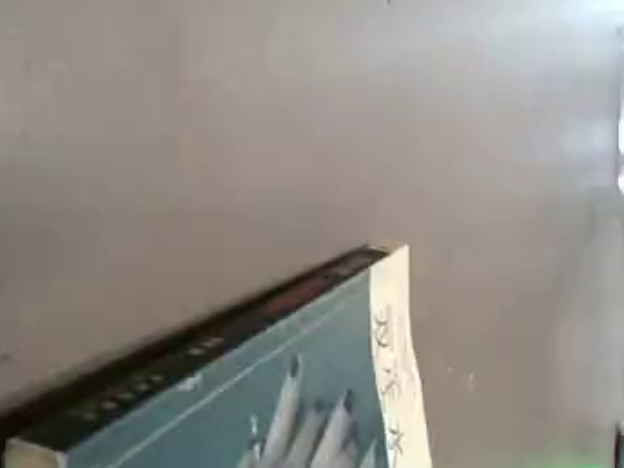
How distant is the point at [209, 303] from the point at [588, 73] (centimeters)?
=> ~83 centimetres
How distant is the point at [356, 287] from the point at [401, 356] (centimeters)?
=> ~6 centimetres
How distant is the point at [104, 31] from the point at [568, 254] (centimeters)?
=> ~65 centimetres
Tell me the distance from the viewpoint to the point at [73, 62]. Give it in centimeters.
=> ~16 centimetres
Now determine: the point at [588, 73] or the point at [104, 31], which is farther from the camera?
=> The point at [588, 73]
please estimate depth for the point at [568, 254]
Give it in centimeters.
=> ~74 centimetres
Find the depth of the point at [356, 287]. Give it in centimeters.
=> ~24 centimetres
